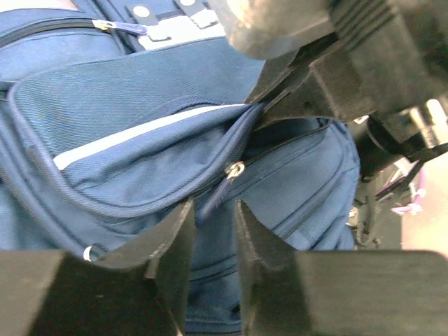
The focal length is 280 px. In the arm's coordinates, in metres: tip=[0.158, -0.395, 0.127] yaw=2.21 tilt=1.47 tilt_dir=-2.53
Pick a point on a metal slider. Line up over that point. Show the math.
Metal slider: pixel (234, 169)
Where the gripper would land: (210, 212)
Gap right in the image: about 0.010 m
Gap up in the image: about 0.021 m
Image right, in the arm's axes = (cos(yaw), sin(yaw)) = (cos(2.21), sin(2.21)) = (-0.597, 0.803)
Image up, in the arm's axes = (-sin(yaw), cos(yaw)) = (-0.803, -0.597)
Move = gap right * image right + gap up * image up = 0.010 * (-0.597, 0.803) + 0.021 * (-0.803, -0.597) = (-0.023, -0.005) m
New position = tip + move = (0.158, -0.395) + (-0.023, -0.005) = (0.135, -0.400) m
Distance to move = sqrt((-0.023)^2 + (-0.005)^2) = 0.024 m
Lined up to begin with (within 0.02 m)? 0.024 >= 0.02, so no
